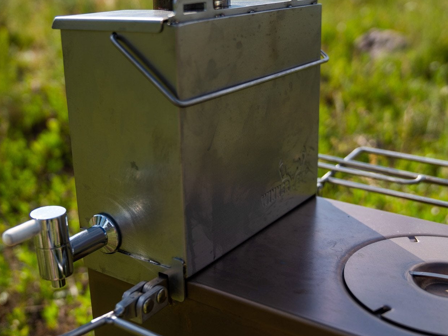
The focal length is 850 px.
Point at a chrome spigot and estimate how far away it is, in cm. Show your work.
Location: (61, 241)
Opposite edges: (3, 241), (119, 240)
Size in the image = √((119 − 3)² + (241 − 240)²) = 116 px
Actual size ≈ 8.5 cm
Depth = focal length × actual size ÷ size in the image = 850 × 8.5 ÷ 116 = 62.3 cm
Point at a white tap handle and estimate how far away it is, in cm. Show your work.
Location: (21, 233)
Opposite edges: (3, 241), (39, 224)
Size in the image = √((39 − 3)² + (241 − 224)²) = 40 px
Actual size ≈ 2.7 cm
Depth = focal length × actual size ÷ size in the image = 850 × 2.7 ÷ 40 = 57.4 cm
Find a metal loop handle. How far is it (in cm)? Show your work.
Location: (203, 97)
Opposite edges: (119, 50), (328, 60)
Size in the image = √((328 − 119)² + (60 − 50)²) = 209 px
Actual size ≈ 15.1 cm
Depth = focal length × actual size ÷ size in the image = 850 × 15.1 ÷ 209 = 61.4 cm
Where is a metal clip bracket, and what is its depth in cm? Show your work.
Location: (143, 300)
Opposite edges: (117, 316), (167, 285)
Size in the image = √((167 − 117)² + (316 − 285)²) = 59 px
Actual size ≈ 4.4 cm
Depth = focal length × actual size ÷ size in the image = 850 × 4.4 ÷ 59 = 63.4 cm
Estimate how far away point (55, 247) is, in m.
0.61
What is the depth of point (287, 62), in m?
0.71
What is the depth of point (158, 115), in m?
0.62
